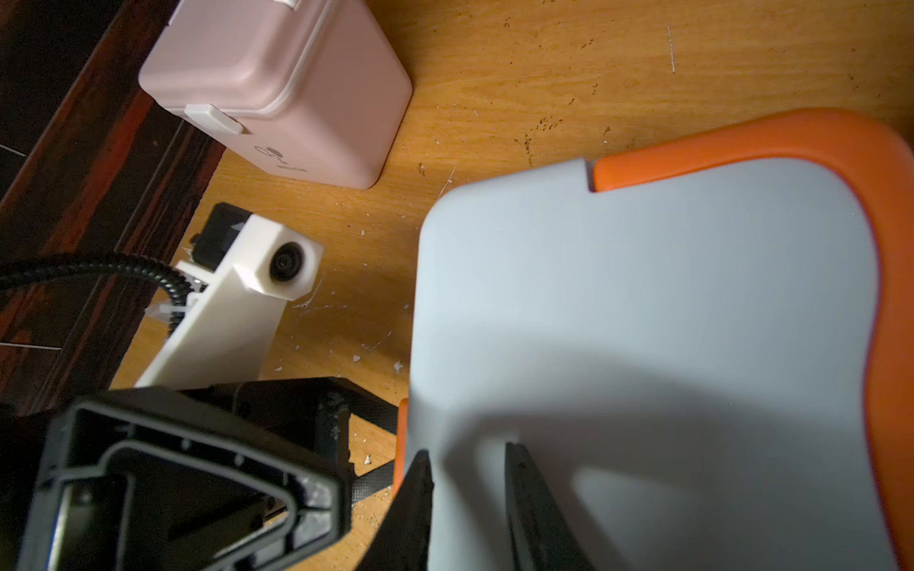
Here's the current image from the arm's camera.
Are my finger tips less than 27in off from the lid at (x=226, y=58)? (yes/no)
Yes.

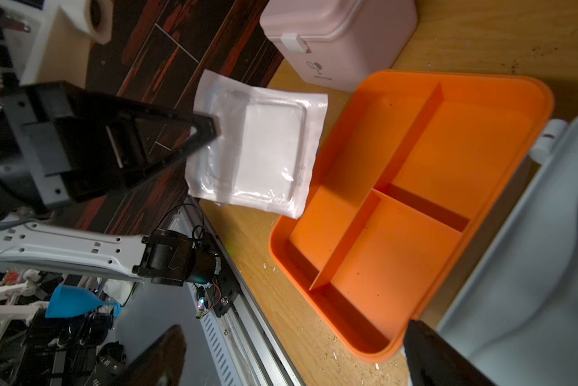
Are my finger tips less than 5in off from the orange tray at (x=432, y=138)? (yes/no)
No.

